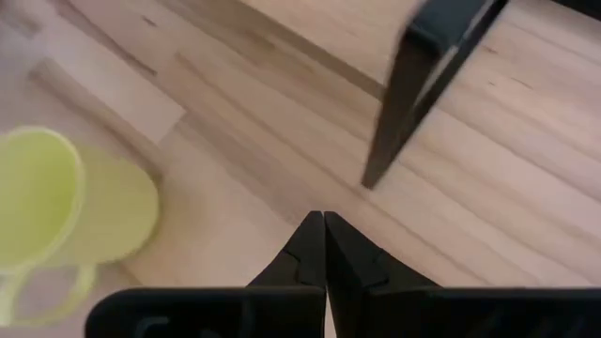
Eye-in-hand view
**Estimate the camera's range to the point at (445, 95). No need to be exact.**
roughly 25 centimetres

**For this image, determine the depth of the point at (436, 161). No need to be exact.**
roughly 24 centimetres

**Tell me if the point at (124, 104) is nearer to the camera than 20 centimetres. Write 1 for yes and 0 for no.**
0

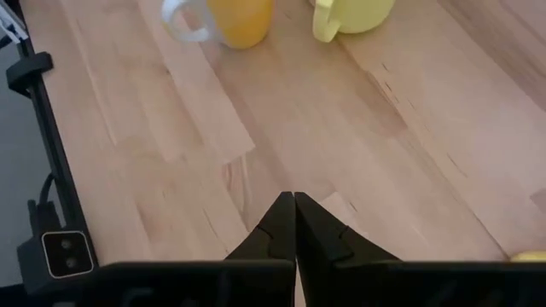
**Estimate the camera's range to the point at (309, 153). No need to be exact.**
roughly 28 centimetres

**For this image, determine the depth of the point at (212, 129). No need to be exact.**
roughly 30 centimetres

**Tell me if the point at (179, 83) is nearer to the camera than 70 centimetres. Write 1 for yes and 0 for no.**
1

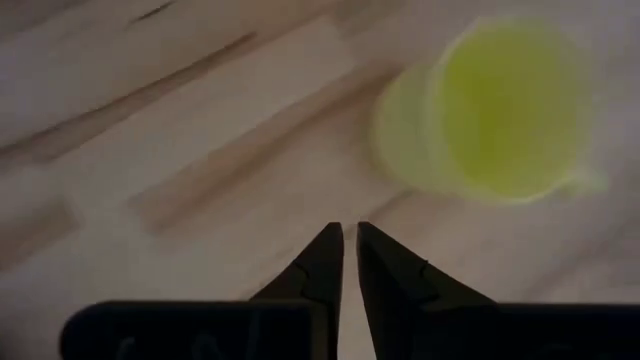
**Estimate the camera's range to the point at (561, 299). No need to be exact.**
roughly 26 centimetres

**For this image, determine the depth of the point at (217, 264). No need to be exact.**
roughly 21 centimetres

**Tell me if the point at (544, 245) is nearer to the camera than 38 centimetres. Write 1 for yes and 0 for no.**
1

